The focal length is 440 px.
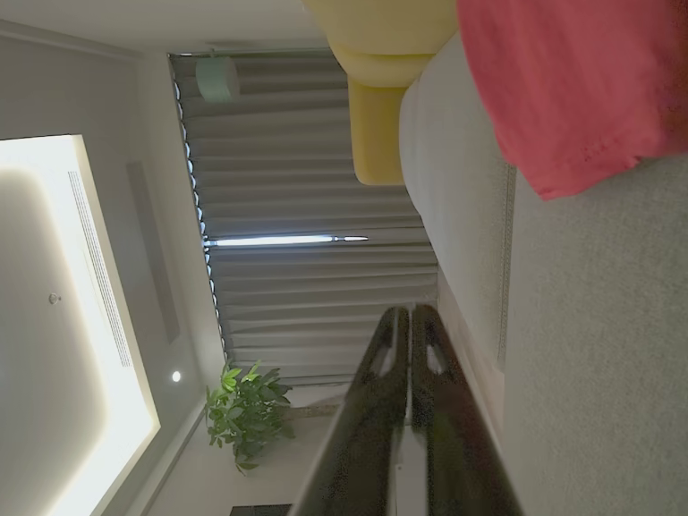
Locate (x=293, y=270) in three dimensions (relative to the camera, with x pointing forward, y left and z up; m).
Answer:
(3.973, 0.439, -0.114)

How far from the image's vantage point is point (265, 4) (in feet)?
6.80

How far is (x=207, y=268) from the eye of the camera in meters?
4.00

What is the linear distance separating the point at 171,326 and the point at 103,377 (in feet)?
2.59

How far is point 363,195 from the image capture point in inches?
146.20

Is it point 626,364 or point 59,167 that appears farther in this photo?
point 59,167

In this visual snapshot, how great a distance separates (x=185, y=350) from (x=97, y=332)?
1018 mm

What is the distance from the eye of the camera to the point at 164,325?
3.86 metres

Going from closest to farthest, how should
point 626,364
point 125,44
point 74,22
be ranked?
point 626,364, point 74,22, point 125,44

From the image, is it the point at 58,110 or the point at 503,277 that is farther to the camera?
the point at 58,110

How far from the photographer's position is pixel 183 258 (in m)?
3.99

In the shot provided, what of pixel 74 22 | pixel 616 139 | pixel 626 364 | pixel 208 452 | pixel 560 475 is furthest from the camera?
pixel 208 452

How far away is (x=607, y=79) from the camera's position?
0.14 meters

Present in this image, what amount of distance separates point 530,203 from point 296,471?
3.33 metres

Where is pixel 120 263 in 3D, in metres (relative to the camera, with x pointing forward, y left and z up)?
(3.342, 1.567, -0.045)

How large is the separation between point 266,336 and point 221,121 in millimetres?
1895

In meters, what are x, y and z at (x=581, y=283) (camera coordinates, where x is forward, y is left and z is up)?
(0.221, -0.128, -0.013)

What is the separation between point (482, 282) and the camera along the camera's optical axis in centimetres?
61.9

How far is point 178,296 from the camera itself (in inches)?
161.08

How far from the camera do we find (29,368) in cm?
265.7

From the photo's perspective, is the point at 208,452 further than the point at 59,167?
Yes

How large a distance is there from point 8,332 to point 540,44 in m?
3.06

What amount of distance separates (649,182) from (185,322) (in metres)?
4.33
